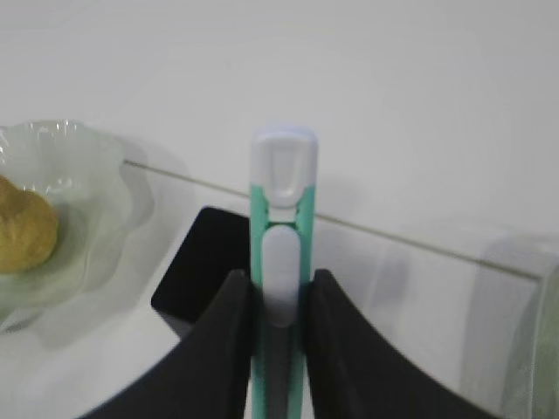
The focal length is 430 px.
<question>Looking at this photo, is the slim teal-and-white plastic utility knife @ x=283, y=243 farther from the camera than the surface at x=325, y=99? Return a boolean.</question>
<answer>false</answer>
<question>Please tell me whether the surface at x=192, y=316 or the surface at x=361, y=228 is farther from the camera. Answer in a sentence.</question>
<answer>Comparing how far the surface at x=192, y=316 and the surface at x=361, y=228 are from the camera, the farther is the surface at x=361, y=228.</answer>
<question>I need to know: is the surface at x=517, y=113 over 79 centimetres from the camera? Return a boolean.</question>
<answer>false</answer>
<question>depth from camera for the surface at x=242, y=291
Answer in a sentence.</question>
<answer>From the lens, the surface at x=242, y=291 is about 10.3 centimetres away.</answer>
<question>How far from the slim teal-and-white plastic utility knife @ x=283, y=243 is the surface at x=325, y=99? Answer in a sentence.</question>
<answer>The distance from the surface at x=325, y=99 to the slim teal-and-white plastic utility knife @ x=283, y=243 is 40.6 centimetres.</answer>
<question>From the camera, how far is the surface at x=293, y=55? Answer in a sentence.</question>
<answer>The z-distance from the camera to the surface at x=293, y=55 is 53.5 centimetres.</answer>
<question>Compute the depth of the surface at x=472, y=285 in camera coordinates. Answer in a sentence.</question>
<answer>The distance between the lens and the surface at x=472, y=285 is 33.7 centimetres.</answer>
